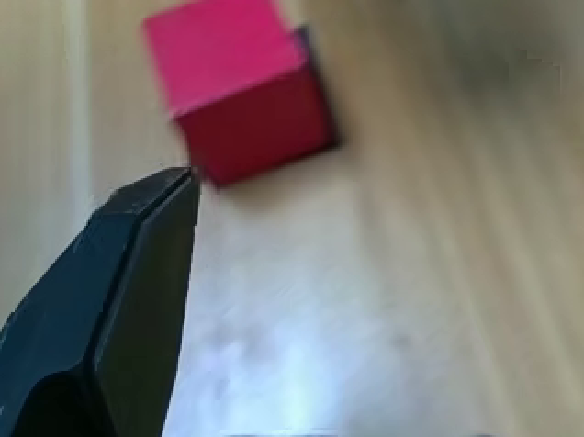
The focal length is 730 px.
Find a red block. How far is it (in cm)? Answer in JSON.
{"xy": [241, 90], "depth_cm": 19.7}
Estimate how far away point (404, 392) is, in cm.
18.2
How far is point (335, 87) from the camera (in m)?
0.240
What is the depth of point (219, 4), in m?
0.213
